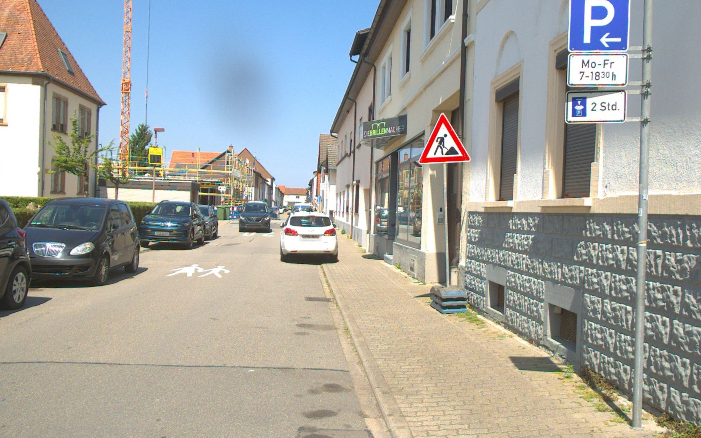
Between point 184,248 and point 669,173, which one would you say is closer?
point 669,173

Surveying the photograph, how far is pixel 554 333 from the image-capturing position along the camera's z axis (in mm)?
6715

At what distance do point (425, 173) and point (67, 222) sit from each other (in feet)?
25.9

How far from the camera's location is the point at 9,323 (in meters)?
7.88

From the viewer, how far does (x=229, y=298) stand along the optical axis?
11.0m

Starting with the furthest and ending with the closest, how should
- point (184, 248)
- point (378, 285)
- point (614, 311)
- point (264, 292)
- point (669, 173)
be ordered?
point (184, 248) > point (378, 285) > point (264, 292) > point (614, 311) > point (669, 173)

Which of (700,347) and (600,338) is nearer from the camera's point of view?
(700,347)

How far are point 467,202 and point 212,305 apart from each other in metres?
4.49

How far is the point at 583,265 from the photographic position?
607 centimetres

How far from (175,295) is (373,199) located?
13.8m

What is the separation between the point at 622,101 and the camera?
4.44 metres

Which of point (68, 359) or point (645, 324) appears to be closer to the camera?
point (645, 324)

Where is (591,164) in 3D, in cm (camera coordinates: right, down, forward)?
(249, -53, 641)

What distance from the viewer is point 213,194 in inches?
2220

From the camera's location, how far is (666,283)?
4683 millimetres

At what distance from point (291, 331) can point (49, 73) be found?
32.2 meters

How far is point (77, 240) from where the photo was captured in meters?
11.6

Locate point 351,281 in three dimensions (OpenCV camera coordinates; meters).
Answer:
(0.03, 1.35, 14.08)

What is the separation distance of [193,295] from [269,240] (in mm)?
18451

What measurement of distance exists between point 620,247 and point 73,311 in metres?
7.34

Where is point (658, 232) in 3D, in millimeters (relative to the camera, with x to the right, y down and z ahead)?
(2382, 100, 4792)

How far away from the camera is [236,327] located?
8.27 m

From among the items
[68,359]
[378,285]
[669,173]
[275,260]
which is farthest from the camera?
[275,260]
